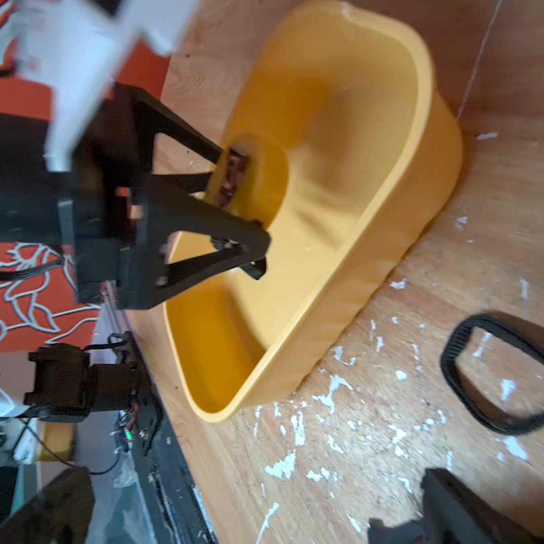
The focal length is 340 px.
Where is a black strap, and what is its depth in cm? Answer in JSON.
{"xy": [495, 420], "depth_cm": 15.8}
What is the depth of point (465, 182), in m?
0.183
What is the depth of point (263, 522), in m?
0.270
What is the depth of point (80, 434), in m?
0.756
